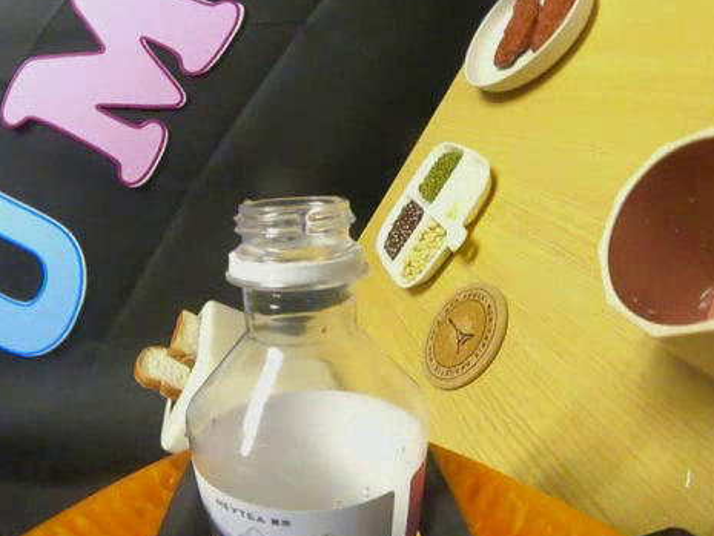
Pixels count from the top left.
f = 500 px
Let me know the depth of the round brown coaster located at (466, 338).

14 in

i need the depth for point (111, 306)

28 in

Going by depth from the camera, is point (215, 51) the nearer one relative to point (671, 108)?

no

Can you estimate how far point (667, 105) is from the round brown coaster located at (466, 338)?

10 in

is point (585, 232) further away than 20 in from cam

no

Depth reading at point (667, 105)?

12 in

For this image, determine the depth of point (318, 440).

4 in

